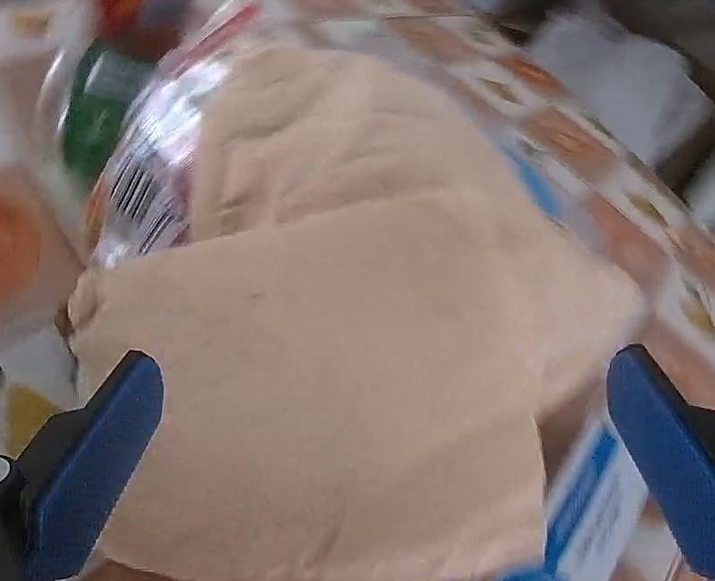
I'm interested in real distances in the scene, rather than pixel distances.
Question: How far would I have to move to get from point [331, 99] to point [671, 487] in a straight line? A rough figure will do.
Answer: Best guess: 0.16 m.

Question: how far away is point [621, 37] from the camera in this shot
A rough figure will do.
Answer: Maybe 1.37 m.

Question: Which is farther away in this picture, point [671, 487] or point [577, 466]?
Answer: Point [577, 466] sits farther back.

Question: Compute the depth of point [561, 190] in camera coordinates. A rough figure will do.
Answer: Maybe 0.44 m.

Question: How far do you reckon point [621, 37] is from point [572, 205]? A rough figure will do.
Answer: About 1.29 m apart.

Question: How far back from the lens is point [53, 118]? A rough figure will do.
Answer: Estimated at 0.28 m.

